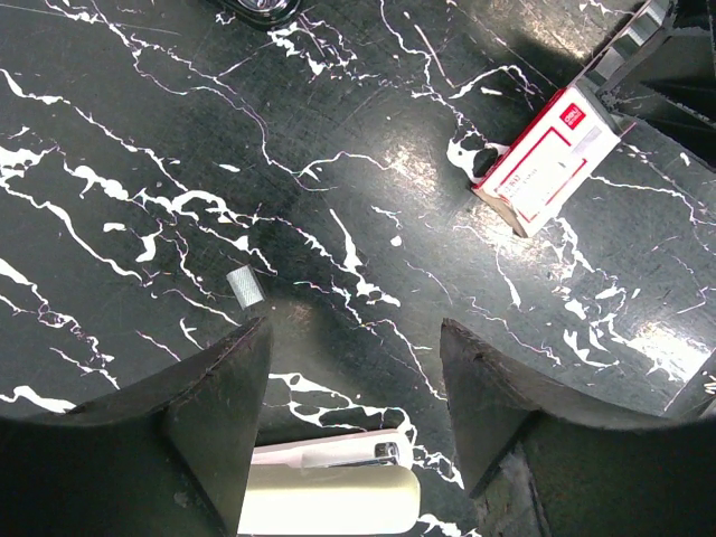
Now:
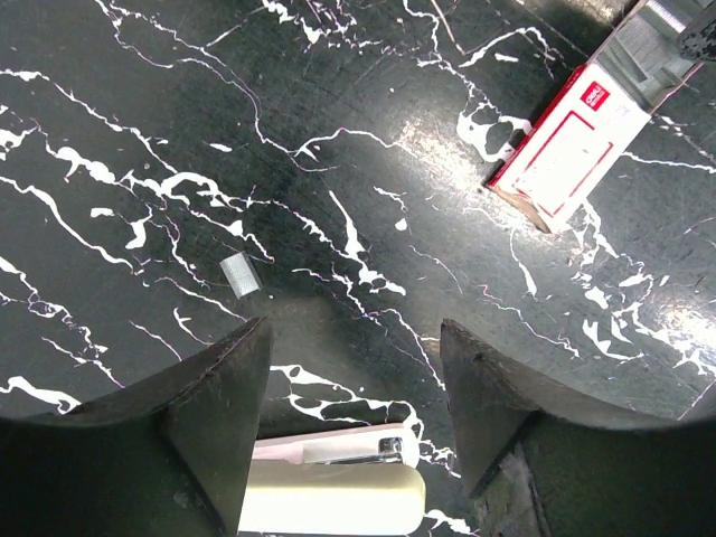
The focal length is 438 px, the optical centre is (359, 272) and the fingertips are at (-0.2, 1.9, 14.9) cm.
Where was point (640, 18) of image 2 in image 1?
[615, 51]
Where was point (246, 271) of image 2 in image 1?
[251, 283]
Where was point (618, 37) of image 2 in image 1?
[595, 67]
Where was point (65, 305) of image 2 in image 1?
[74, 316]
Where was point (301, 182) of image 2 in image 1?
[304, 201]
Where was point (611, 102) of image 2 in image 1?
[586, 123]
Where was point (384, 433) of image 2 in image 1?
[379, 438]
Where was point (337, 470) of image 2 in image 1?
[335, 473]
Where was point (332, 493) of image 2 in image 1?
[331, 493]
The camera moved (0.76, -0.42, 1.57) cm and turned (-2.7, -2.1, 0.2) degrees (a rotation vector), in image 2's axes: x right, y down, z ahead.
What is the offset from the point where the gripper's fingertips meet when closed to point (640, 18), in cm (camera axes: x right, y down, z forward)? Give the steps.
In image 1: (615, 51)
Lens distortion: small
With the camera's turn undone = (615, 51) rotated by (2.7, 2.1, -0.2) degrees = (643, 18)
Disparity in x = 643 - 640 = 3 px, too small to triangulate
Depth by eye ~ 19.2 cm
Right of the camera ~ 12.5 cm
Down from the camera ~ -11.3 cm
Offset = (right, down, depth) - fingertips = (12.5, -11.3, 19.2) - (-0.2, 1.9, 14.9) = (12.7, -13.2, 4.3) cm
Is that point where the fingertips would close? no
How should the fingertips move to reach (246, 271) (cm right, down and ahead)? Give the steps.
In image 1: (251, 283)
Lens distortion: small
With the camera's turn undone = (251, 283) rotated by (2.7, 2.1, -0.2) degrees = (268, 263)
Disparity in x = 268 - 246 = 22 px
Pixels from centre = 268 - 359 = -91 px
Depth = (focal length * move right - pixels from centre * move ahead) / disparity = (438 * 0.76 - (-91) * 1.57) / 22 = (332.88 - (-142.87)) / 22 = 475.75 / 22 = 21.6 cm
Right of the camera = (x - centre x) * depth / focal length = (246 - 359) * 21.6 / 438 = -5.6 cm
Down from the camera = (y - centre y) * depth / focal length = (271 - 272) * 21.6 / 438 = 0.0 cm
Offset = (right, down, depth) - fingertips = (-5.6, 0.0, 21.6) - (-0.2, 1.9, 14.9) = (-5.4, -1.9, 6.7) cm
Is that point where the fingertips would close? no
